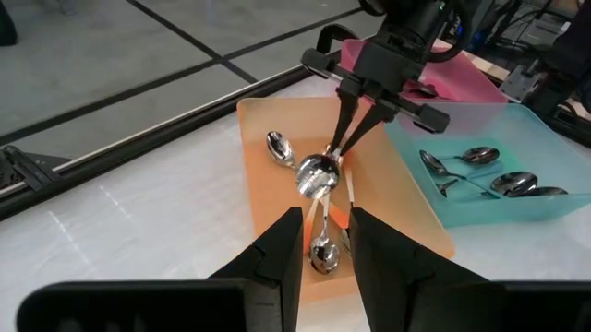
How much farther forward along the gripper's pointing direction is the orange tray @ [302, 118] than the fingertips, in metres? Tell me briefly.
Looks like 0.32 m.
